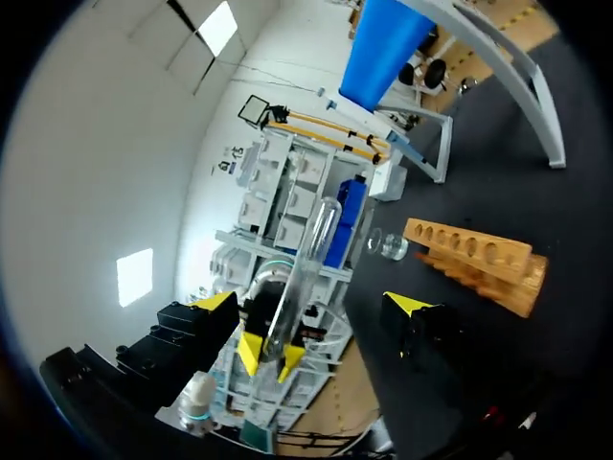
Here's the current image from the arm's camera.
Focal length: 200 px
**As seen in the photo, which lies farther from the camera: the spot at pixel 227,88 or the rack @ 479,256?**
The spot at pixel 227,88.

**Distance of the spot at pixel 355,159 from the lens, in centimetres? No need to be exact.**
224 cm.

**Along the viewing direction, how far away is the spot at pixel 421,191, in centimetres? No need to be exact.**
44 cm.

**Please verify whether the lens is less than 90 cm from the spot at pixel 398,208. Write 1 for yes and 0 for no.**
1

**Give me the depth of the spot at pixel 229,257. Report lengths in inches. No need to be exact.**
78 in.

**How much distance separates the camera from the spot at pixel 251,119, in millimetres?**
1534 mm.

